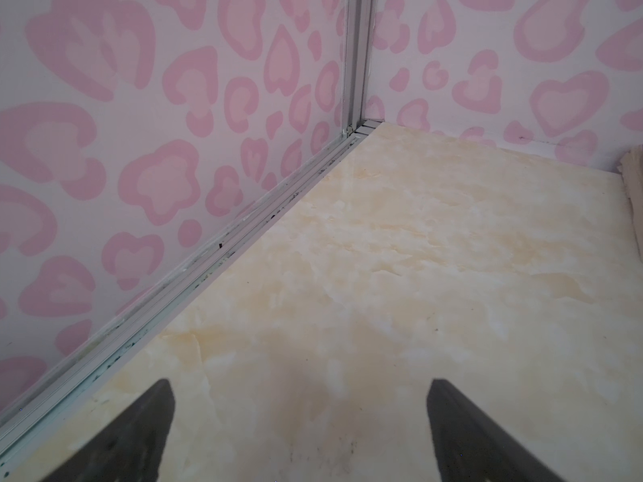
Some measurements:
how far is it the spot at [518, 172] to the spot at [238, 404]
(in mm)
410
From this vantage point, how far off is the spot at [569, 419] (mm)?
181
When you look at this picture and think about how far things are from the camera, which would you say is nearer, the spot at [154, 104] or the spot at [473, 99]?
spot at [154, 104]
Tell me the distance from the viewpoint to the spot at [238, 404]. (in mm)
182
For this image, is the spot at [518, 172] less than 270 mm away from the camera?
No
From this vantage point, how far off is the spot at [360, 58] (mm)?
457
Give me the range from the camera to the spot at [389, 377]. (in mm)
196
